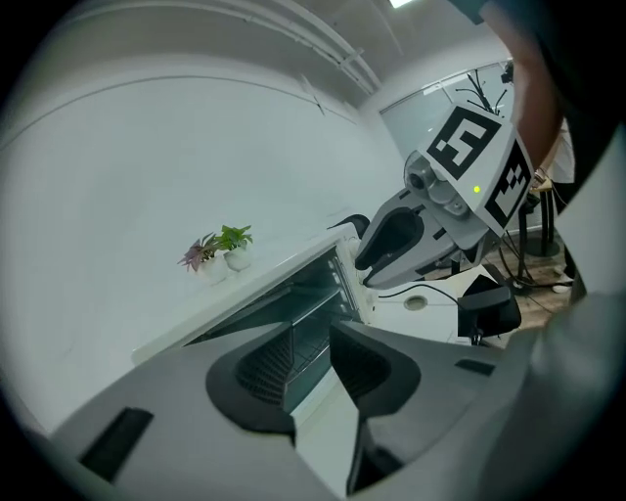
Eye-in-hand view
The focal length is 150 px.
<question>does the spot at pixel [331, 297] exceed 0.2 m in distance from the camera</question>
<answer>yes</answer>
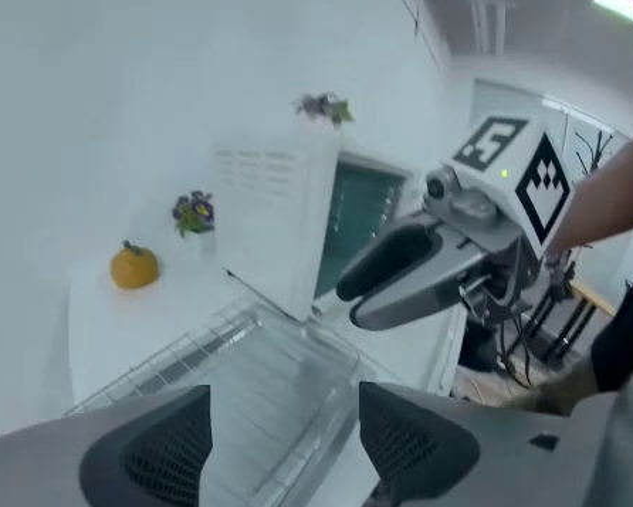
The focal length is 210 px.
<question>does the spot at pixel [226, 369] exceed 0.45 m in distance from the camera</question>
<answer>no</answer>
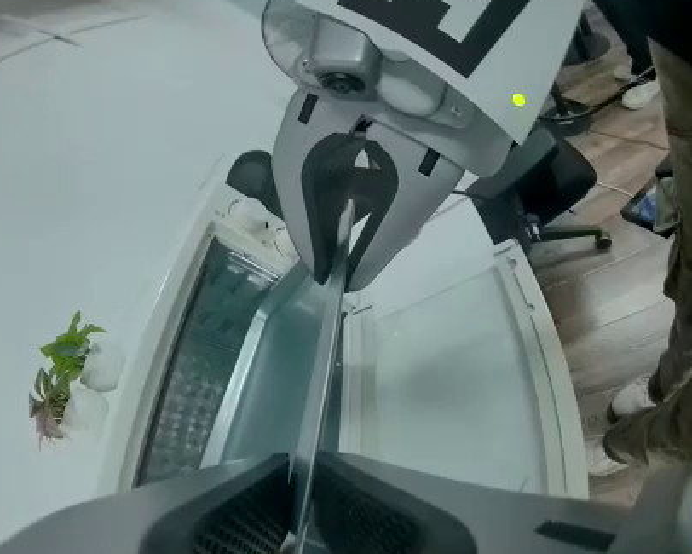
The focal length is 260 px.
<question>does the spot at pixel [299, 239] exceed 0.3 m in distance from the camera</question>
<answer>no</answer>
